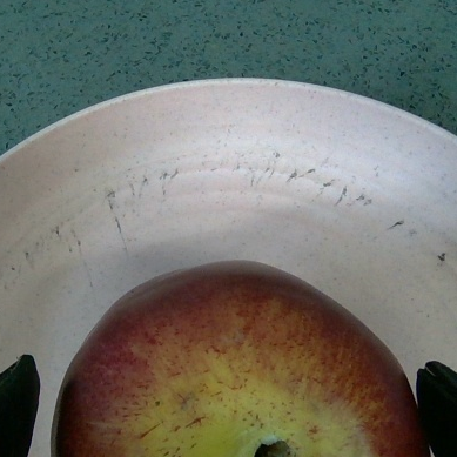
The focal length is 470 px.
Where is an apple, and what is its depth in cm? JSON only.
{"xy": [233, 416], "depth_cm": 7.4}
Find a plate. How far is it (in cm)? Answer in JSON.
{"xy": [327, 185], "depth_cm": 17.2}
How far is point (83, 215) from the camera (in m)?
0.17
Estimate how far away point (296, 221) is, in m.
0.17
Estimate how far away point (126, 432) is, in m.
0.07
